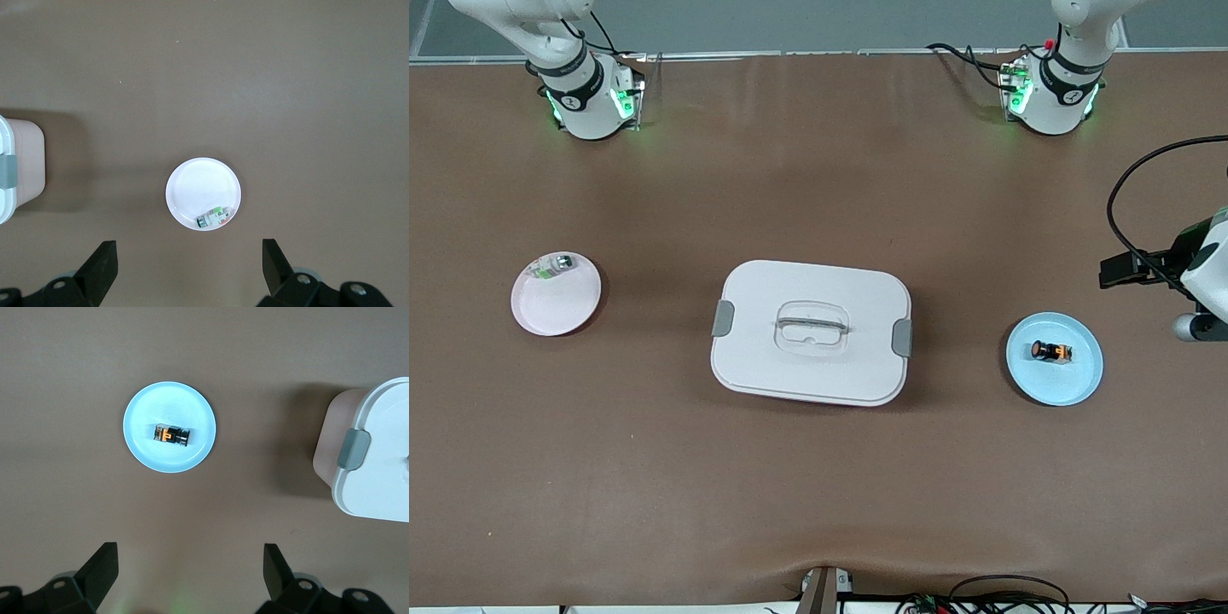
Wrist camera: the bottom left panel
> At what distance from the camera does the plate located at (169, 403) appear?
494 millimeters.
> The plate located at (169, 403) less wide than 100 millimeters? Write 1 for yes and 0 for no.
0
